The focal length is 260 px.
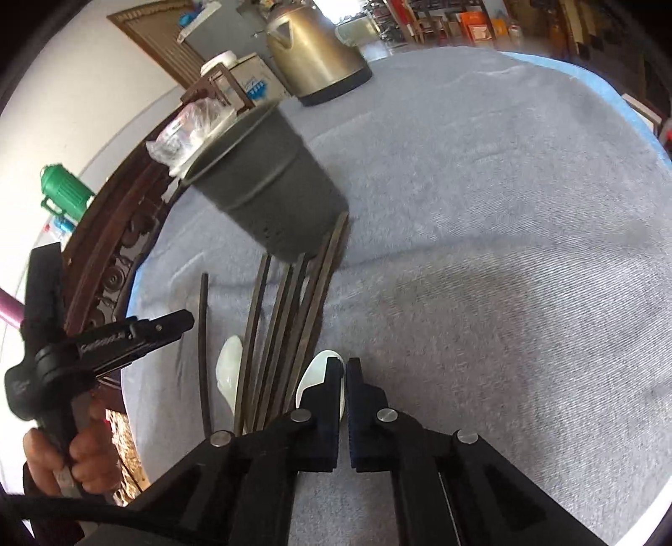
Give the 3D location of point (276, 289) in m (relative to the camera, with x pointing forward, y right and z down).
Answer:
(0.163, -0.041, -0.004)

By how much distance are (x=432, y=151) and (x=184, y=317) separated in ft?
0.74

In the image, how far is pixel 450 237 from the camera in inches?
4.62

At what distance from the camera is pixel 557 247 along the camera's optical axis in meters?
0.09

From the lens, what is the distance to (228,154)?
9.7 centimetres

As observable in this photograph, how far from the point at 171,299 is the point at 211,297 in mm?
96

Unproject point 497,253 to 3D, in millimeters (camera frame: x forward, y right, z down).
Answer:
(101, 72, -19)

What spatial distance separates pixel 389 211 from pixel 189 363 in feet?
0.61

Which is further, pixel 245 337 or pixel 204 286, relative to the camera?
pixel 204 286

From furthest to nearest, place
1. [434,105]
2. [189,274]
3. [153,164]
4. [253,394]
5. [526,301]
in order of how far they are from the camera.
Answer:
[153,164] → [189,274] → [434,105] → [253,394] → [526,301]

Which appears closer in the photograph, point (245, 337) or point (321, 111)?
point (245, 337)

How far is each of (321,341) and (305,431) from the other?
0.197 ft

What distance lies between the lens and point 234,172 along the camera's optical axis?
105mm

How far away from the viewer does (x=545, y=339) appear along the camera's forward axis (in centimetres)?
7.7

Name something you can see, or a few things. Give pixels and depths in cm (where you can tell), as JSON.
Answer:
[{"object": "white spoon", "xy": [313, 374]}, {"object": "holder", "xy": [273, 198], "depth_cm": 12.3}]

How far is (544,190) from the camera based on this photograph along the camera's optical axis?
9.8 centimetres

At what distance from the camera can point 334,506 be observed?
8.7cm

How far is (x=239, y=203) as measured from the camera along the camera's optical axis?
0.12 meters
